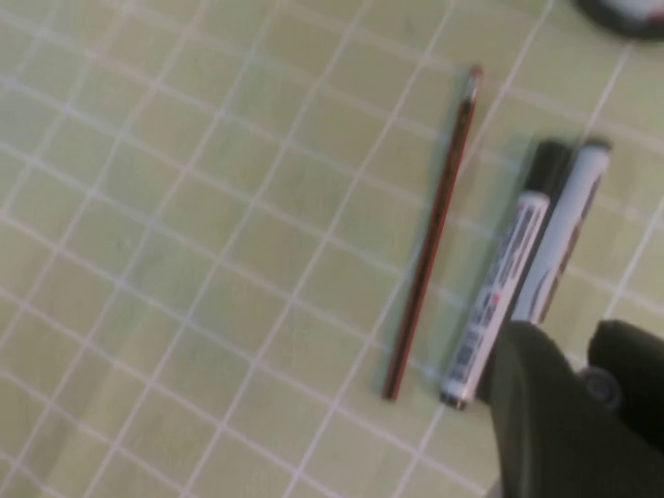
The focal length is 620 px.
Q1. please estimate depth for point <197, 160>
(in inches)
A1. 14.6

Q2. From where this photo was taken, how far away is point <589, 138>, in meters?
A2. 0.327

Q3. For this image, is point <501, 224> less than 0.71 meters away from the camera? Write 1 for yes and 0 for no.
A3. 1

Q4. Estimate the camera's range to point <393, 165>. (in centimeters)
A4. 34.6

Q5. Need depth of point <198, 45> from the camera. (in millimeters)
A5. 389

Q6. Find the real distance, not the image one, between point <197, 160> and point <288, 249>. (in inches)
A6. 3.2

